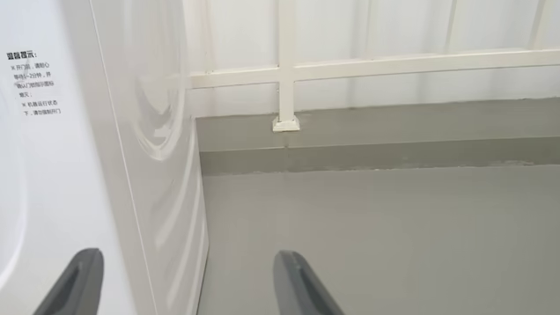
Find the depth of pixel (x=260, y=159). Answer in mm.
1061 millimeters or so.
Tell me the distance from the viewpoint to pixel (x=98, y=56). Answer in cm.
Roughly 30.9 centimeters from the viewpoint.
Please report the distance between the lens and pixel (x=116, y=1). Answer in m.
About 0.344 meters.
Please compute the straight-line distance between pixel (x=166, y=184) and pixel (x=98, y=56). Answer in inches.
Estimated: 8.1 inches.
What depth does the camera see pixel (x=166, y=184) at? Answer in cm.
It's about 48.3 centimeters away.
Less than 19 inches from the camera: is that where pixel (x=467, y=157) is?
no
